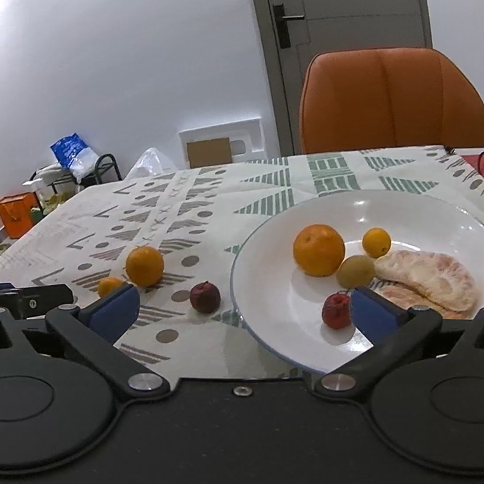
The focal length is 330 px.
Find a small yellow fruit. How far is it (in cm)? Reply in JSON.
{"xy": [356, 272], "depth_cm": 23.1}
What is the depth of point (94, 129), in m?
1.870
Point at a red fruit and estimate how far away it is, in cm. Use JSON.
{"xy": [337, 306], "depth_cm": 20.6}
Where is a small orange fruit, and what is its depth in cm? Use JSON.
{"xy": [317, 248], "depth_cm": 24.7}
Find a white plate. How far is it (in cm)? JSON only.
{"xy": [278, 302], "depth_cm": 23.6}
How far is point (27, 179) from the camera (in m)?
2.123
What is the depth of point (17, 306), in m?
0.149
